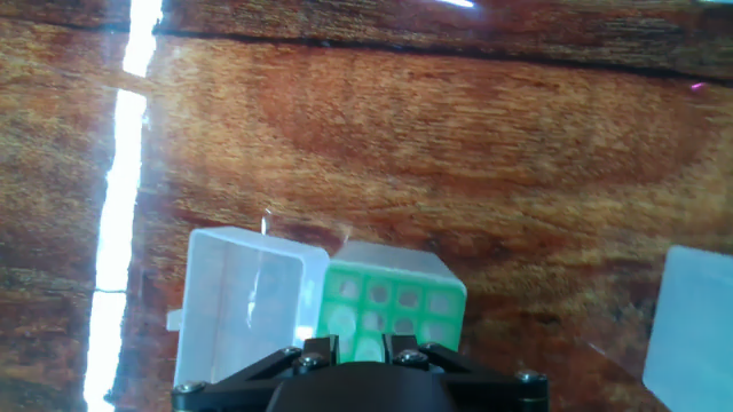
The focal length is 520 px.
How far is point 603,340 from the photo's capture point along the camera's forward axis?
15.85 inches

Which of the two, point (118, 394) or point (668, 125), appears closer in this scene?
point (668, 125)

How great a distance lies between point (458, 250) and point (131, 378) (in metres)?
0.289

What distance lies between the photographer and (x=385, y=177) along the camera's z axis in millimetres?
412

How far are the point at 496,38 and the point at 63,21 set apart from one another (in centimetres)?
35.3

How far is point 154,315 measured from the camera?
42.8 cm

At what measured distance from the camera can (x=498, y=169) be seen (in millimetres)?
405

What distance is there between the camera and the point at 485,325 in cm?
40.9

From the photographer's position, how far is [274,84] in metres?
0.417

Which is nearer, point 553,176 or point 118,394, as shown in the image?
point 553,176

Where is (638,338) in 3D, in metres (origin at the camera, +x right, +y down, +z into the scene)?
(0.207, 0.105, 0.401)

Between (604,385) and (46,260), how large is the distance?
18.18 inches

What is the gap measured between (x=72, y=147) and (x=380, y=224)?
0.862 ft

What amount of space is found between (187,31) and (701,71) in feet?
1.319

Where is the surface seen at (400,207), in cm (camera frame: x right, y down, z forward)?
(2.4, 0.5, 41.1)

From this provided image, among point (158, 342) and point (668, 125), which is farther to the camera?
point (158, 342)

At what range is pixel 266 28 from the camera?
41.7 cm

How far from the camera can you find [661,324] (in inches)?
15.71

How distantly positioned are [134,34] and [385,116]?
0.708ft

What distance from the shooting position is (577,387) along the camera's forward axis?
0.405m

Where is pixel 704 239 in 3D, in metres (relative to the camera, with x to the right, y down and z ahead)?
(0.255, 0.029, 0.395)
